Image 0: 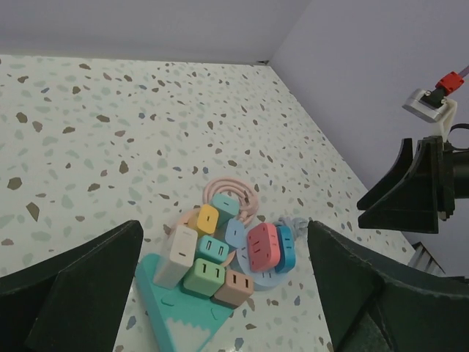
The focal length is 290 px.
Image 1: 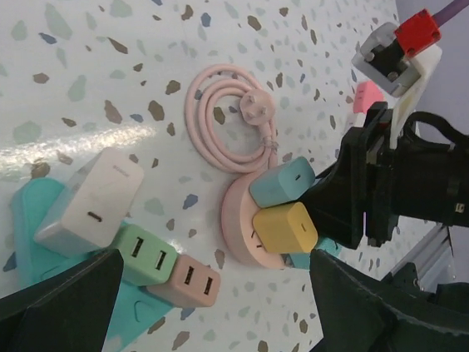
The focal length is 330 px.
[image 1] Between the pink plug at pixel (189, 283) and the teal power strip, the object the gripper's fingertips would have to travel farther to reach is the teal power strip.
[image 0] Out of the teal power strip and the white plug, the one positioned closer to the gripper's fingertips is the white plug.
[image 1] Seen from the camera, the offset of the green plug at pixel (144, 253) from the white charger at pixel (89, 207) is 2 cm to the right, 3 cm down and 3 cm forward.
